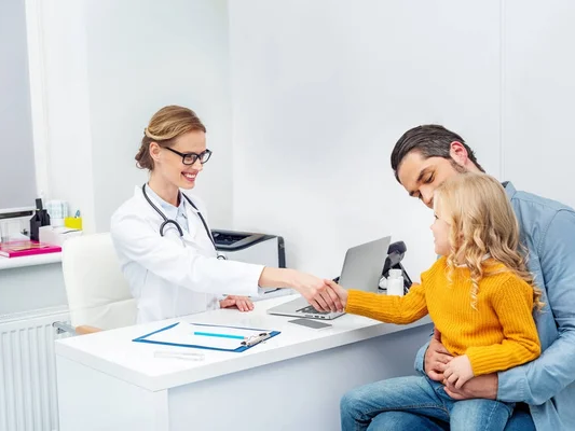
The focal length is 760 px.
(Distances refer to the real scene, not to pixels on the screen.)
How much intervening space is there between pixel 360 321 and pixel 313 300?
0.17 m

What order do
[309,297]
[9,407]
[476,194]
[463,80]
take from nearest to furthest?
[476,194] → [309,297] → [463,80] → [9,407]

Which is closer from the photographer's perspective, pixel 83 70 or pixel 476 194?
pixel 476 194

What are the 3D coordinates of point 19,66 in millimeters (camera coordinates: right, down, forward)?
(-1296, -724, 3700)

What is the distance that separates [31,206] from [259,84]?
1356 mm

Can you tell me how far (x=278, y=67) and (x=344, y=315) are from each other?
51.8 inches

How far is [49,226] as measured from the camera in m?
3.51

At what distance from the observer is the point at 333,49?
287cm

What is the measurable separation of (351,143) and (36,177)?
1.75 m

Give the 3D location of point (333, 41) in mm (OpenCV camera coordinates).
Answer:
(174, -654, 2867)

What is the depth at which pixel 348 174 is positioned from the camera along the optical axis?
285 centimetres

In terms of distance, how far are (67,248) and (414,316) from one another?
1115 millimetres

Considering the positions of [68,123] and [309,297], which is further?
[68,123]

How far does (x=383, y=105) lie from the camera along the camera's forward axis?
2692 millimetres

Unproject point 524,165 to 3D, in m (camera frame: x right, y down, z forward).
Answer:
(0.71, -0.15, 2.28)

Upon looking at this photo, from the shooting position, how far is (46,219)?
360cm

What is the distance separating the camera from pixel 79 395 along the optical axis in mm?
1868

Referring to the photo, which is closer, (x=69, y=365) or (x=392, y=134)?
(x=69, y=365)

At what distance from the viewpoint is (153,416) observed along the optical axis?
1626 mm

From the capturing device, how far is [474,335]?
173cm

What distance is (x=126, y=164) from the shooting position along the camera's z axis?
139 inches

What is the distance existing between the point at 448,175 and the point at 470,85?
624 millimetres

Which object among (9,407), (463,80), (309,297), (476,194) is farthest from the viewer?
(9,407)
